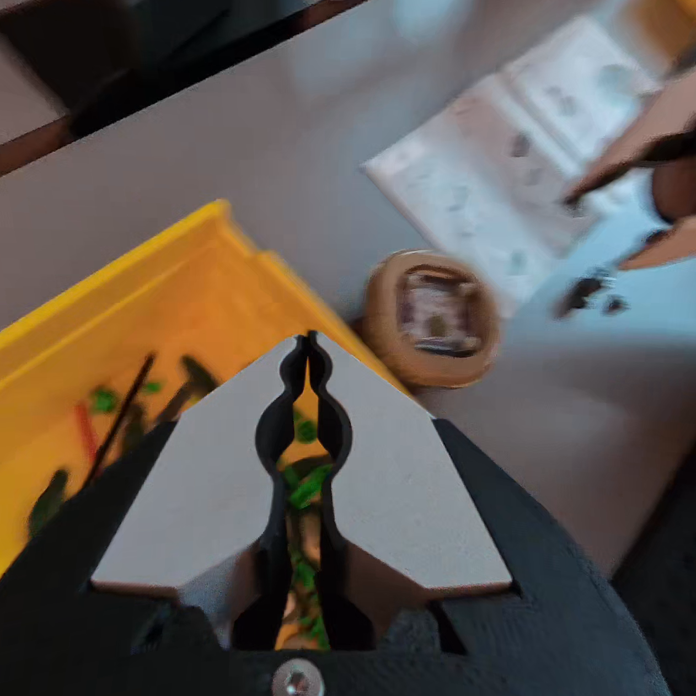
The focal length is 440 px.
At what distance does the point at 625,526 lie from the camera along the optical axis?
36.0 cm

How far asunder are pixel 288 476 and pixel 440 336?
137 mm

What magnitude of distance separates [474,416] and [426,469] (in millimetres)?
277

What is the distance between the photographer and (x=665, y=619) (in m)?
0.321

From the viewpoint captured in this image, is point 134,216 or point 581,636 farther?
point 134,216

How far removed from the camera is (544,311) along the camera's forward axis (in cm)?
40.3

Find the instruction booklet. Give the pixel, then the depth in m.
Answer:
[498, 169], 0.435 m

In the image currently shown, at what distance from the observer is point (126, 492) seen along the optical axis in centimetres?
7.5

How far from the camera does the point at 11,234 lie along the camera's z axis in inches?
10.87

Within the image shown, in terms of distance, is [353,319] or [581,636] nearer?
[581,636]

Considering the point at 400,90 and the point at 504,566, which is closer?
the point at 504,566

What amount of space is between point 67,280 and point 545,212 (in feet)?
1.320

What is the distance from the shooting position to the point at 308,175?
0.367m

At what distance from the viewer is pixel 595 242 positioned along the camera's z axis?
0.448 m

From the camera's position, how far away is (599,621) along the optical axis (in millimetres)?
60

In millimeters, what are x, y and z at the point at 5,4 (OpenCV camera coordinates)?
(-256, -253, 327)

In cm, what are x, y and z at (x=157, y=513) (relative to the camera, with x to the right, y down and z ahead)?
(-3.3, 2.8, 7.1)

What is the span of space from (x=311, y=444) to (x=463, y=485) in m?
0.225
